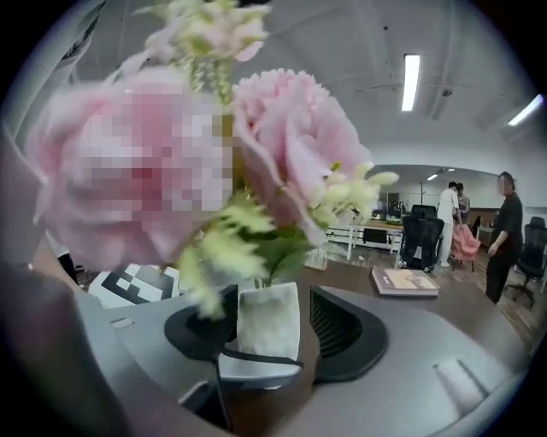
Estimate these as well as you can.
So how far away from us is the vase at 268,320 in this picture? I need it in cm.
9.4 cm.
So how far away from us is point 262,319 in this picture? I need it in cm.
9.4 cm.
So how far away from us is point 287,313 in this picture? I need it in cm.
9.9 cm.
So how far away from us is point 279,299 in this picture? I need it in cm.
9.8 cm.
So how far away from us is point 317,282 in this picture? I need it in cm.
44.0 cm.
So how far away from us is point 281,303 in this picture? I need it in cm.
9.8 cm.
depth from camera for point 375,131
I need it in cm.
230.0 cm.
